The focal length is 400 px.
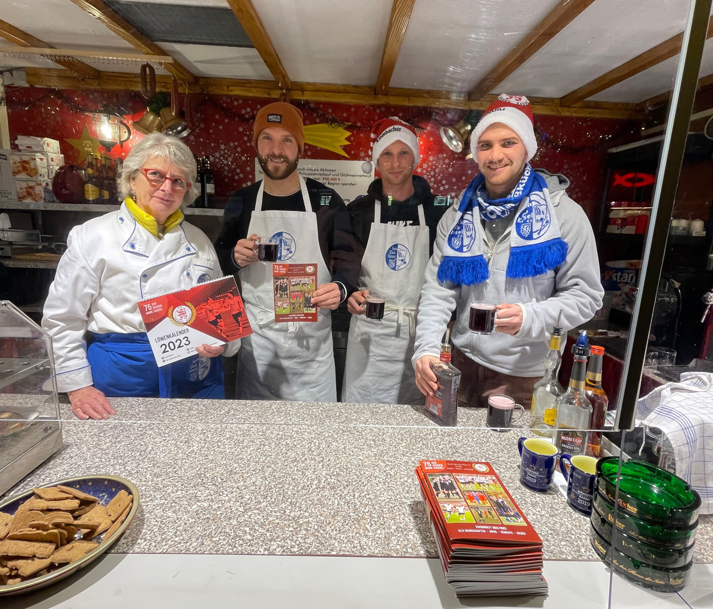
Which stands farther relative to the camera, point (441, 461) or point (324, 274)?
point (324, 274)

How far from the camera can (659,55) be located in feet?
3.48

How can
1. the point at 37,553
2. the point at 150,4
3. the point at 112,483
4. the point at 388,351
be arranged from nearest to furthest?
1. the point at 37,553
2. the point at 112,483
3. the point at 150,4
4. the point at 388,351

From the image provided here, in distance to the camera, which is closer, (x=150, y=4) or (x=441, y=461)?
(x=441, y=461)

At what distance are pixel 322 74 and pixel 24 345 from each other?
1178 mm

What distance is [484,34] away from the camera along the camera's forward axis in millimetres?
1237

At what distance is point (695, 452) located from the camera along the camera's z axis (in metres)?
0.89

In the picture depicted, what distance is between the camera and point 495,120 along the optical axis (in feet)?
4.39

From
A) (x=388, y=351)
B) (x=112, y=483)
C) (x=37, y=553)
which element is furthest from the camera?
(x=388, y=351)

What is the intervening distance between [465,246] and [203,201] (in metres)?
0.91

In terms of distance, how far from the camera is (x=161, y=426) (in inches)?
49.2

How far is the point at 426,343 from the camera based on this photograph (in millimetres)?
1451

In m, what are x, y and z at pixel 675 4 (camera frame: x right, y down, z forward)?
(0.72, -0.68, 0.91)

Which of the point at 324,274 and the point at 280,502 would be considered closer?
the point at 280,502

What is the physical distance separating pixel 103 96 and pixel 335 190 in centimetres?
79

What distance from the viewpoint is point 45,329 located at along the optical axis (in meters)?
1.32

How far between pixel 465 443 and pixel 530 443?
0.69 feet

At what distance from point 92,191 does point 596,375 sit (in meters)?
1.63

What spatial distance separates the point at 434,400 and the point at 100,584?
994 mm

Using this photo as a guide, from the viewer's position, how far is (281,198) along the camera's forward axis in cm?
140

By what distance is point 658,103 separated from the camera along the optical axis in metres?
1.06

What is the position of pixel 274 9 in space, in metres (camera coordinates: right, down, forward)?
(-0.24, -0.85, 1.16)

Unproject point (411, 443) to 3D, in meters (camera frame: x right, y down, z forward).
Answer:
(0.16, 0.41, 1.20)
